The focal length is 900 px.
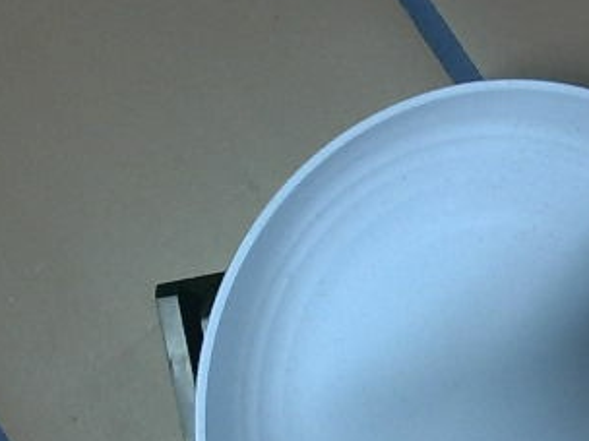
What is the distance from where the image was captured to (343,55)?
33.8cm

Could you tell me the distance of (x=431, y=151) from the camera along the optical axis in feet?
0.92

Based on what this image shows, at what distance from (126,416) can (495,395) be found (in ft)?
0.49

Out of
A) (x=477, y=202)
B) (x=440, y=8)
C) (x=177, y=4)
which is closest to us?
(x=477, y=202)

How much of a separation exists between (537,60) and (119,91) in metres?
0.16

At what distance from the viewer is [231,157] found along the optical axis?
0.35 metres

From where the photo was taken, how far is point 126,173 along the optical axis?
1.172ft

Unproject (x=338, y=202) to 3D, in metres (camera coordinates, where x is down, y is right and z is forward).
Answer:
(-0.006, 0.014, 0.283)

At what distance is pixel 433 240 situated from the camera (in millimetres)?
294

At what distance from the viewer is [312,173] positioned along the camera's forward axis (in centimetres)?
27.3

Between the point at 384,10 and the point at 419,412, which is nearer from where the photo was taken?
the point at 419,412

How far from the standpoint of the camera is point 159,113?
13.93 inches

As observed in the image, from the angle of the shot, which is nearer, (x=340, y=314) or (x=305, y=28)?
(x=340, y=314)

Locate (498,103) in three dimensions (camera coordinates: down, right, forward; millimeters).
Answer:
(-35, 61, 268)

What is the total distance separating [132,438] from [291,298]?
0.362 feet

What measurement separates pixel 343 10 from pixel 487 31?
0.176ft

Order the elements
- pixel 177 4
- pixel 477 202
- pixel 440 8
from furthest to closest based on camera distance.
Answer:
pixel 177 4 > pixel 440 8 > pixel 477 202

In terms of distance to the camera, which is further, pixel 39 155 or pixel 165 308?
pixel 39 155

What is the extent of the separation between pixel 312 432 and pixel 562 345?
8.9 cm

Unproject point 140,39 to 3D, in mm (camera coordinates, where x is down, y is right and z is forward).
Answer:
(-69, -59, 355)

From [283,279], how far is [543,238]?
0.09 meters

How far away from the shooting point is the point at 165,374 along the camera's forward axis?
0.35 m

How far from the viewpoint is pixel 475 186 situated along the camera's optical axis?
0.942 ft
